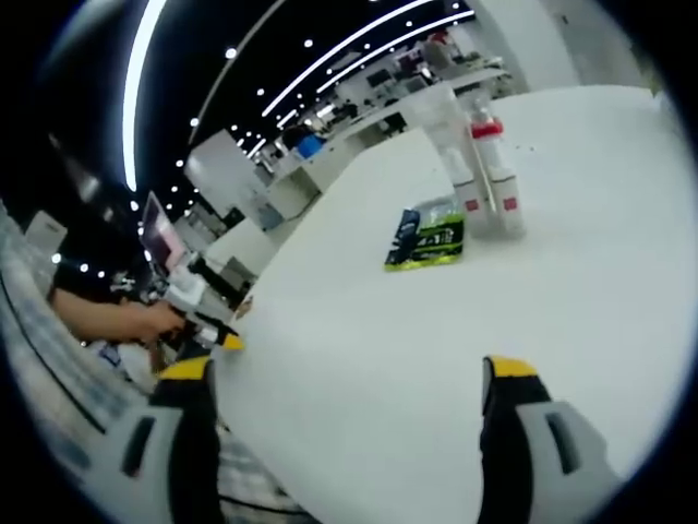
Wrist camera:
Query: How far into the scene is the point at (506, 380), counting from the camera? Tell me briefly.
Result: 6.8 centimeters, roughly.
Query: distance camera the point at (517, 305)
Tell me briefly.
Result: About 16.8 centimeters from the camera.
Query: Estimate depth: the point at (177, 195). Tell me briefly.
Result: 417.9 centimeters from the camera.
Query: How far from the camera would you say the point at (441, 74) is? Tell me briefly.
Result: The camera is 220.0 centimeters from the point at (441, 74).
Query: Which lies at the greater depth: the point at (172, 215) or the point at (459, 328)? Tell me briefly.
Result: That's the point at (172, 215).
Query: distance from camera to the point at (323, 372)? Tell me briefly.
Result: Roughly 25.2 centimeters from the viewpoint.
